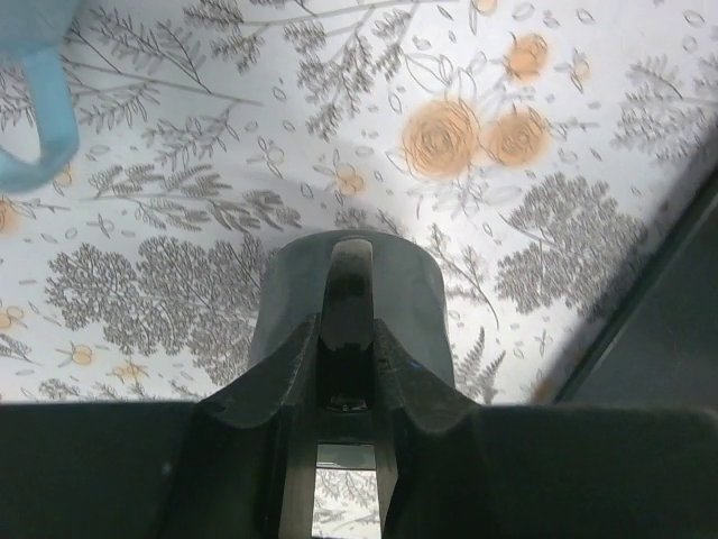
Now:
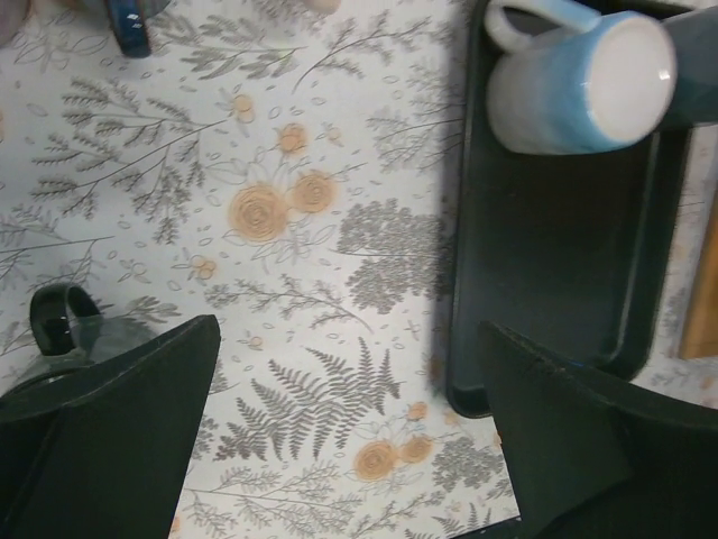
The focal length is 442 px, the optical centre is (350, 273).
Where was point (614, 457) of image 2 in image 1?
on the gripper
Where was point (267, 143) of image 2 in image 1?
[493, 50]
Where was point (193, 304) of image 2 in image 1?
[319, 221]
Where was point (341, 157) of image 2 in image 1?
[573, 106]
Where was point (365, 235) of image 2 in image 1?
[549, 214]
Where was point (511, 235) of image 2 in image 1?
[715, 279]
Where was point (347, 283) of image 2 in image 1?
[499, 263]
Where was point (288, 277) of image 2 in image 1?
[438, 231]
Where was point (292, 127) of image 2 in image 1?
[534, 40]
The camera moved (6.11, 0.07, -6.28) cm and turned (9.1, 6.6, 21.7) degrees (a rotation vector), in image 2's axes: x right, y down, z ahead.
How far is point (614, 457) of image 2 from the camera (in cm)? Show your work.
Same point in image 1: it moves with the camera, so can't triangulate
Depth: about 7.2 cm
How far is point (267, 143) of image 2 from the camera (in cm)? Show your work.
Same point in image 1: (493, 50)
Lens distortion: small
Corrected for the turn = (493, 50) rotated by (-9.1, -6.6, -21.7) degrees = (361, 110)
Disparity in x = 361 - 267 = 94 px
Pixels from centre = 361 - 350 = 11 px
Depth = (focal length * move right - pixels from centre * move ahead) / disparity = (442 * 6.11 - 11 * (-6.28)) / 94 = (2700.62 - (-69.08)) / 94 = 2769.7 / 94 = 29.5 cm
